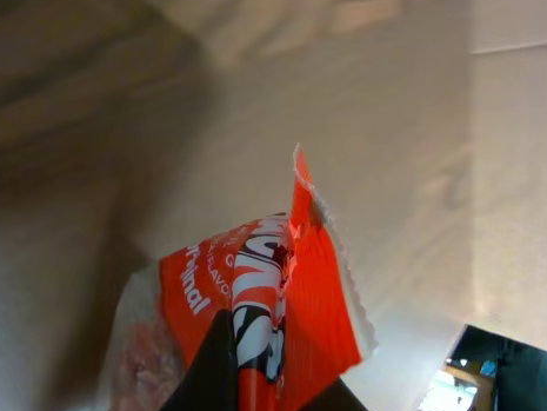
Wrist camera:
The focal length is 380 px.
Operator: Give me the range from the camera to the surface at 155,184. No need to be exact.
Robot: 17 centimetres.
Operator: Which is farther from the spot the photo was taken from, the surface at 411,373 or the surface at 192,148?
Robot: The surface at 411,373.
Operator: How far is the surface at 457,87 from where the picture was taken? No need to be exact.
Robot: 43 centimetres.
Operator: How far off is the surface at 139,101 from whoever took this picture? No need to be exact.
Robot: 16 centimetres.
Operator: Report the point-to-point distance between the surface at 411,373 and the surface at 457,87. No need to be exact.
Robot: 32 centimetres.
